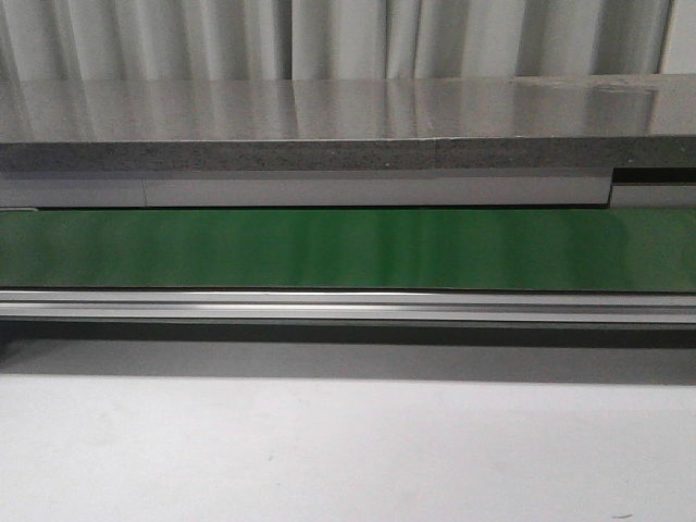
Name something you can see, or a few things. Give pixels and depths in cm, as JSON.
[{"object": "grey rear conveyor rail", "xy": [19, 189], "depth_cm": 70.5}, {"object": "green conveyor belt", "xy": [606, 248], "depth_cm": 40.4}, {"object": "aluminium front conveyor rail", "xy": [15, 306], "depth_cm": 37.4}, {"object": "white pleated curtain", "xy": [41, 40], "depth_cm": 126.0}]
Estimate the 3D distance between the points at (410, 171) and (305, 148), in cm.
13.5
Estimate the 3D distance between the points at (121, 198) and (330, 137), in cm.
29.3
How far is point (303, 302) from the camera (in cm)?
36.6
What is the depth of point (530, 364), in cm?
38.9
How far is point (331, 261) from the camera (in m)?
0.40
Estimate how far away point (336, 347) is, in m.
0.41
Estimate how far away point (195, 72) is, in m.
1.33
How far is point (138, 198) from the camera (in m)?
0.71
